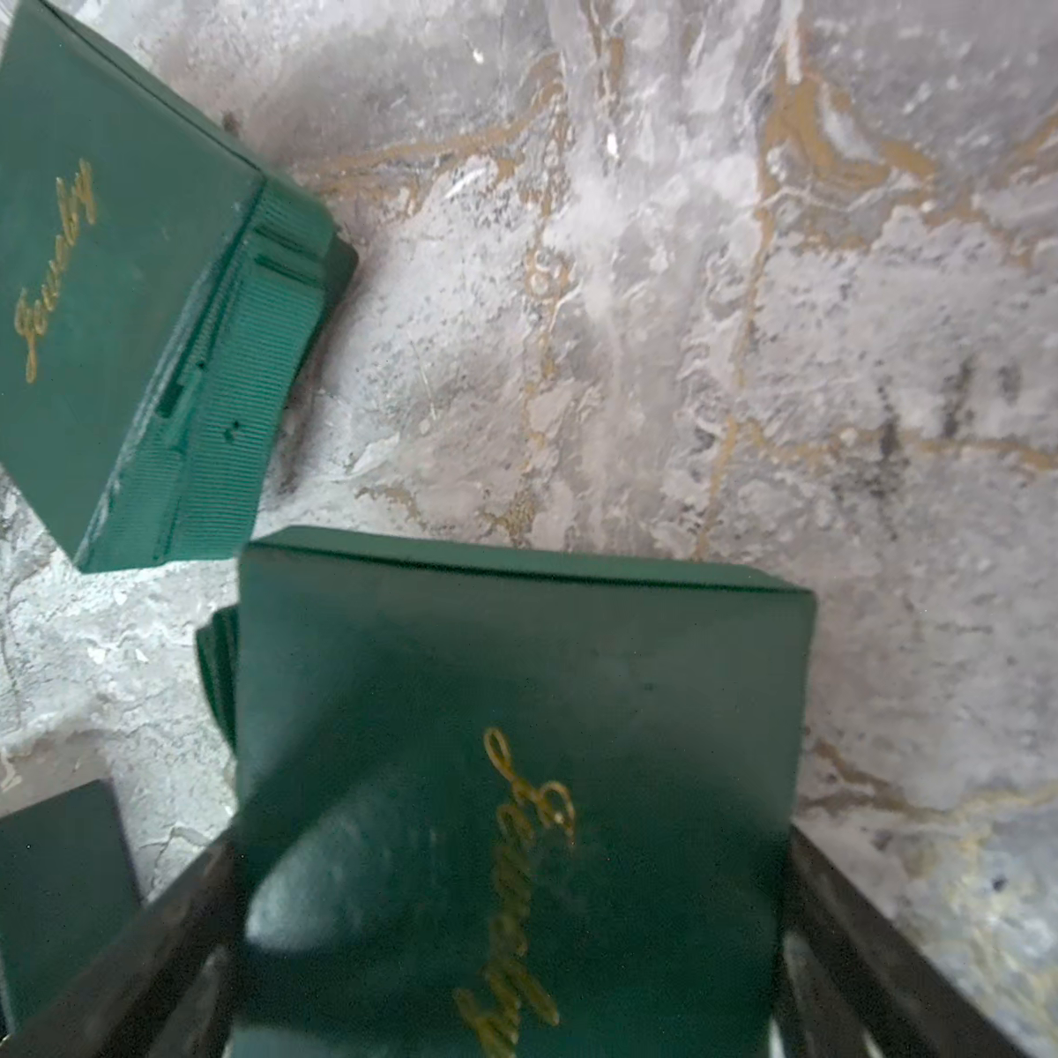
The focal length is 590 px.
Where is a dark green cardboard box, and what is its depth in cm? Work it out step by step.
Position in the image: (518, 729)
Edge pixels: (240, 790), (788, 832)
Size in the image = √((788 − 240)² + (832 − 790)²) = 550 px
True size ≈ 7.9 cm
Distance = focal length × true size ÷ size in the image = 590 × 7.9 ÷ 550 = 8.5 cm
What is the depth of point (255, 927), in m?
0.09
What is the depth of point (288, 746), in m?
0.09
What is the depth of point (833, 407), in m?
0.10
